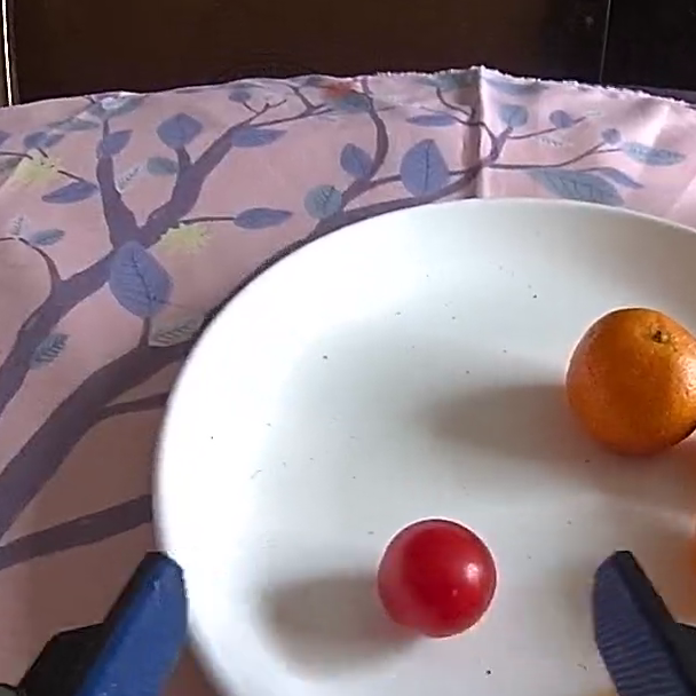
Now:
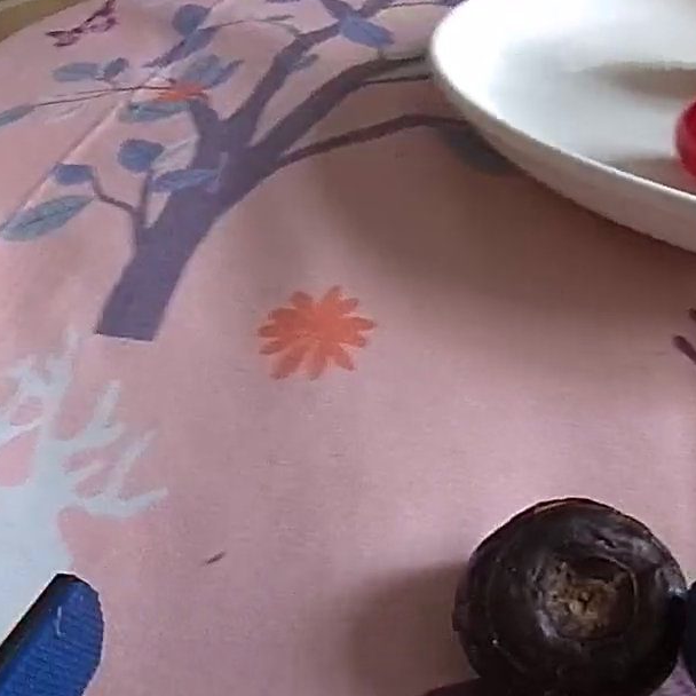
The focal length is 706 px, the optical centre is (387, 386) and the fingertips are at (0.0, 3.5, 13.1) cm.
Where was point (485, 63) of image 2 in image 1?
[251, 421]
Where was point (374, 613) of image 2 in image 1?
out of view
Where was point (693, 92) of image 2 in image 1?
[538, 439]
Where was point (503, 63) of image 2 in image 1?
[279, 405]
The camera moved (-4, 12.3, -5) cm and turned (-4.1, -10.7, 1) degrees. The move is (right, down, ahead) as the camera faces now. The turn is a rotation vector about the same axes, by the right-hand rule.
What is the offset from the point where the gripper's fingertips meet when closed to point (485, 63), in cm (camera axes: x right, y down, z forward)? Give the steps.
Same point in image 1: (251, 421)
Lens distortion: too large to triangulate
Depth by eye ≈ 25.7 cm
Right of the camera ≈ 3.9 cm
Down from the camera ≈ -12.8 cm
Offset = (right, down, depth) − fingertips = (3.9, -12.8, 25.7) − (0.0, 3.5, 13.1) = (3.9, -16.3, 12.6) cm
Would closing now pinch that exact spot? no
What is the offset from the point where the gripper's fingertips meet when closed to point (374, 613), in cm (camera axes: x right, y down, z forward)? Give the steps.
Same point in image 1: out of view, so can't triangulate
Depth by eye ≈ 13.7 cm
Right of the camera ≈ -0.2 cm
Down from the camera ≈ 4.6 cm
Offset = (right, down, depth) − fingertips = (-0.2, 4.6, 13.7) − (0.0, 3.5, 13.1) = (-0.2, 1.1, 0.6) cm
Would closing now pinch that exact spot? maybe
